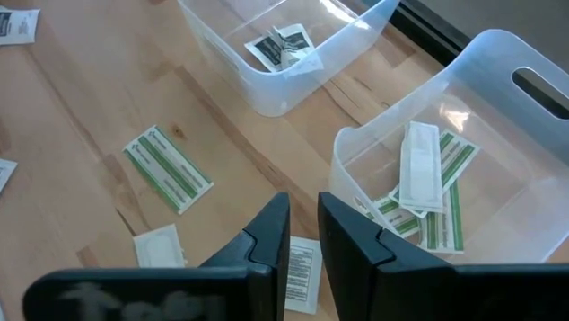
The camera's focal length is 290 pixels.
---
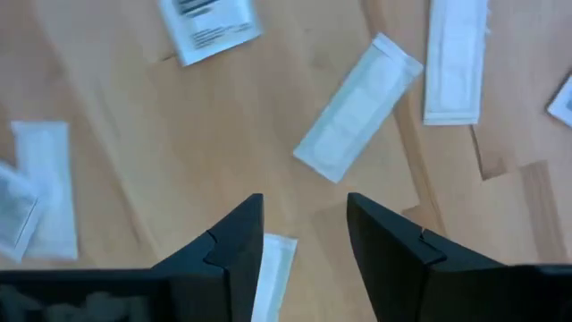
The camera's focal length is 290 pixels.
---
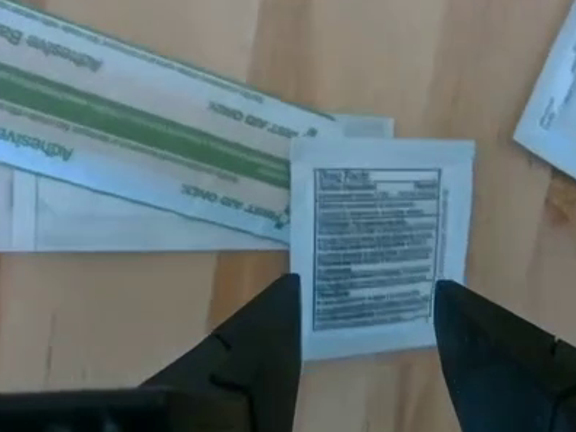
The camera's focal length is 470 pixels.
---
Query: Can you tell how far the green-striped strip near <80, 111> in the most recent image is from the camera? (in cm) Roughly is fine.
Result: Approximately 11 centimetres.
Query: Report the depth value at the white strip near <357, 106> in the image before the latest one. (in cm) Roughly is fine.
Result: 18 centimetres, roughly.
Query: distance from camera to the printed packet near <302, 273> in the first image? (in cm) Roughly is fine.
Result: That's 24 centimetres.
